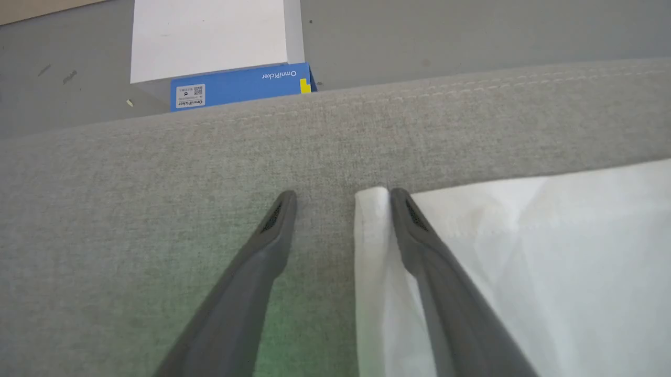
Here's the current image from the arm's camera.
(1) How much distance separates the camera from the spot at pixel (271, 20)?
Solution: 12.5 inches.
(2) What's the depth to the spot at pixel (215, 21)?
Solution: 12.5 inches.
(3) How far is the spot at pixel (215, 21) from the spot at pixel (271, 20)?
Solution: 2.8 inches.
